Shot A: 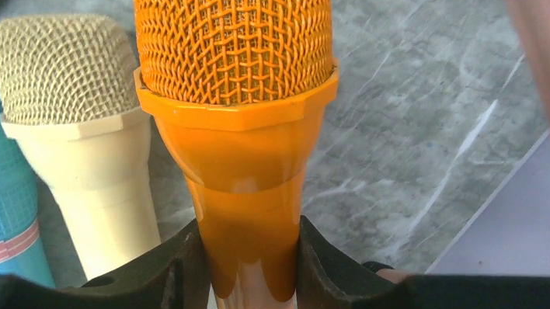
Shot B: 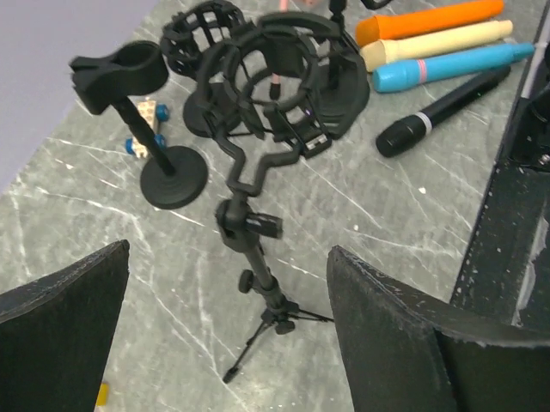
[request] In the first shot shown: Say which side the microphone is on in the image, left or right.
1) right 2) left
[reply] 2
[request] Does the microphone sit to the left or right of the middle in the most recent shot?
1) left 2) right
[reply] 2
